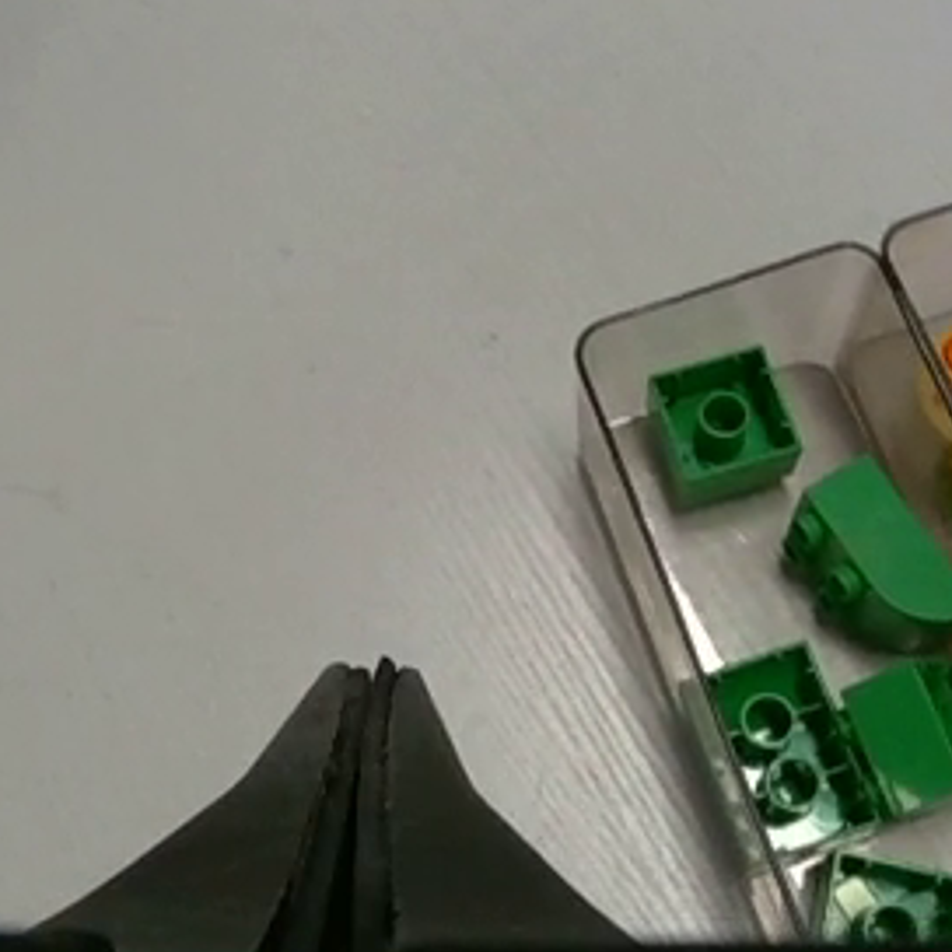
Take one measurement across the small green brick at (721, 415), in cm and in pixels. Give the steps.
True span ≈ 3.6 cm
Endpoints: (706, 363), (743, 491)
Span in pixels = √((743 - 706)² + (491 - 363)²) = 133 px
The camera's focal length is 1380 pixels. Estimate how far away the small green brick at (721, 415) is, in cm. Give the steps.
Depth = focal length × true span / span in pixels = 1380 × 3.6 / 133 = 37.4 cm
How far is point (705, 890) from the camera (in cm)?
34.2
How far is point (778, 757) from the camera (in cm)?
33.2
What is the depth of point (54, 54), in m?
0.453
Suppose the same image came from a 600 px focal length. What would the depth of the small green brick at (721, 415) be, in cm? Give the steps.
Depth = focal length × true span / span in pixels = 600 × 3.6 / 133 = 16.2 cm
